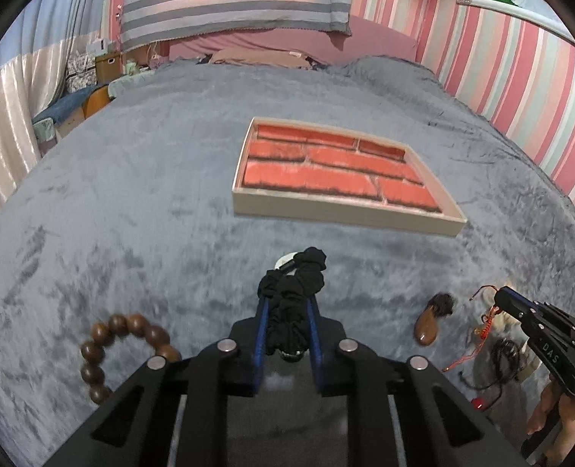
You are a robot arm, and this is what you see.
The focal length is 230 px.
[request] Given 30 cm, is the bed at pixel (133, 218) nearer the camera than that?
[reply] Yes.
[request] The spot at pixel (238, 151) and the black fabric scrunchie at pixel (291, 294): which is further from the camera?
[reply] The spot at pixel (238, 151).
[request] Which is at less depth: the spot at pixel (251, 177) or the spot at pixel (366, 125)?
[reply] The spot at pixel (251, 177).
